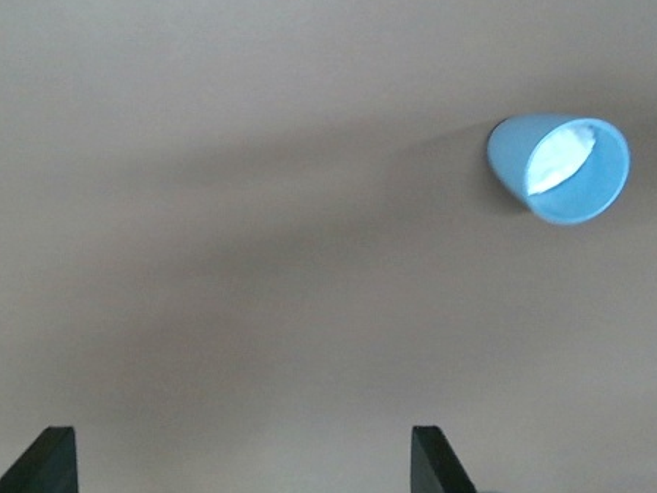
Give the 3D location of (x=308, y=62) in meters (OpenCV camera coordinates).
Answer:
(-0.018, -0.155, 0.470)

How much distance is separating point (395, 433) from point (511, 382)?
0.133m

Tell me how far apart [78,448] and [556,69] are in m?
0.591

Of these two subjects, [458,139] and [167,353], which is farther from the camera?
[167,353]

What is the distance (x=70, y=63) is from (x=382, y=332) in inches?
14.86

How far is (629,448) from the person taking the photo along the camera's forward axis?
0.673 metres

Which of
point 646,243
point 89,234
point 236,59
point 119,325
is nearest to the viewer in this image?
point 236,59

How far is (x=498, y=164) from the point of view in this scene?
492mm

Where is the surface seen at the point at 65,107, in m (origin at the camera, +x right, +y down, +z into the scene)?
(-0.221, -0.117, 0.454)

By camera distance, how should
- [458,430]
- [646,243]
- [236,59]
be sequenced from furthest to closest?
[458,430] → [646,243] → [236,59]

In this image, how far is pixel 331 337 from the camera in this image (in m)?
0.569

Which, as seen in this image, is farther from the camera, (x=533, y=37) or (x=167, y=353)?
(x=167, y=353)

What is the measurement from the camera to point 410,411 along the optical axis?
0.614 m

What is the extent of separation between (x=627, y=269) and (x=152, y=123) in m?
0.476

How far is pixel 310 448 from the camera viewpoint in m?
0.615

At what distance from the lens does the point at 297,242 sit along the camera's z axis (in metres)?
0.527

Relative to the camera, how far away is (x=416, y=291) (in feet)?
1.846

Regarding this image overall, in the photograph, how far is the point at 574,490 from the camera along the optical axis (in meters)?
0.685

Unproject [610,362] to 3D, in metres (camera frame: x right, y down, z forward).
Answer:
(0.295, 0.121, 0.625)

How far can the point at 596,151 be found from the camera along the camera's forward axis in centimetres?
47.2

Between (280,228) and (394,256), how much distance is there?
0.112m

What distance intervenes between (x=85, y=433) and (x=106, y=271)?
0.611 ft

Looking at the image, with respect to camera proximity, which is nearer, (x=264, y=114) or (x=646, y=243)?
(x=264, y=114)
